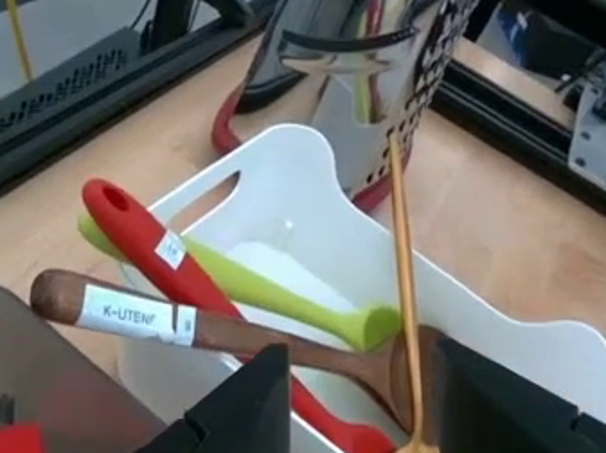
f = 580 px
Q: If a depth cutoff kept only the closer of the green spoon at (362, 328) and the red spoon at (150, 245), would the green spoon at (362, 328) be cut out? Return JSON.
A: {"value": "yes"}
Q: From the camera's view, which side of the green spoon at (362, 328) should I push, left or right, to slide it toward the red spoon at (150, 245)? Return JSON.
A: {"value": "right"}
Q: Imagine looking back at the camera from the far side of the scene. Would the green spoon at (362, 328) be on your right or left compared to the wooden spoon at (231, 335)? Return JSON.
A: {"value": "left"}
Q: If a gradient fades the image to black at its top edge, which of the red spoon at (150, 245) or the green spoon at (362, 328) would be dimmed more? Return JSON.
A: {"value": "the red spoon"}
